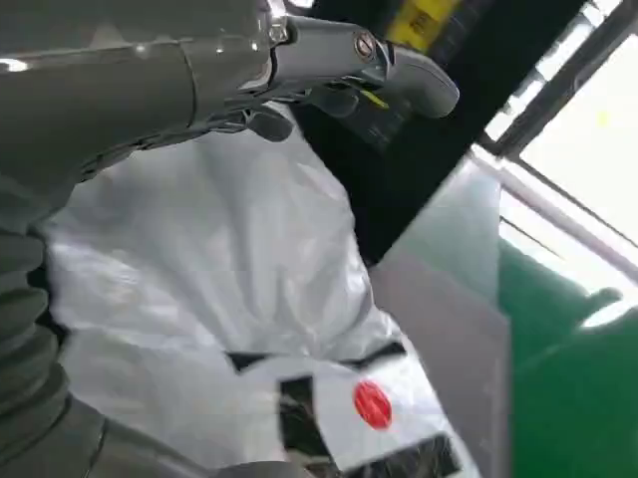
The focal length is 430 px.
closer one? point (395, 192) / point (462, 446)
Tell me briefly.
The closer one is point (462, 446).
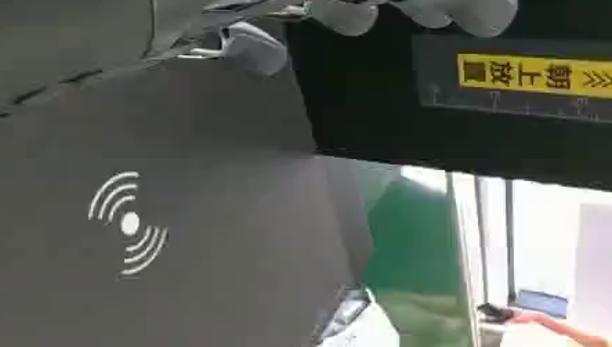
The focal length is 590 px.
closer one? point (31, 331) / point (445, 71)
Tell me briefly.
The closer one is point (31, 331).
